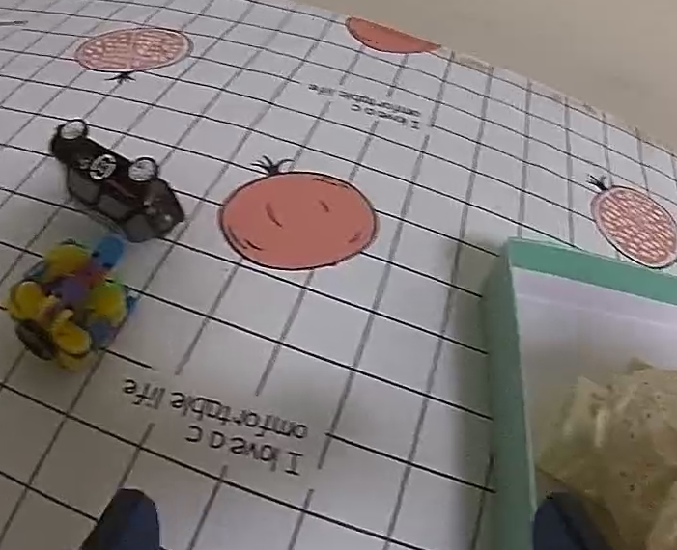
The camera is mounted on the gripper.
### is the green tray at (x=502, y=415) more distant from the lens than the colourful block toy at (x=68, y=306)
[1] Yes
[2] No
1

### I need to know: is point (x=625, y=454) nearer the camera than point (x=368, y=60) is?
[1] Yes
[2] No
1

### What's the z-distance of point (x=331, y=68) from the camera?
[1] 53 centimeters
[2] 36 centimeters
2

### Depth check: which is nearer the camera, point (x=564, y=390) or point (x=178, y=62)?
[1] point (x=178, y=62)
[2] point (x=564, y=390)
2

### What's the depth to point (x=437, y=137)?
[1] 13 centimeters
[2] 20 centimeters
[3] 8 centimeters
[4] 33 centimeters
4

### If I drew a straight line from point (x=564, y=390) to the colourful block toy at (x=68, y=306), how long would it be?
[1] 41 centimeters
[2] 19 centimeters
2

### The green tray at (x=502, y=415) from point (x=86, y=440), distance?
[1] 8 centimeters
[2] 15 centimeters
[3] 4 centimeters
2

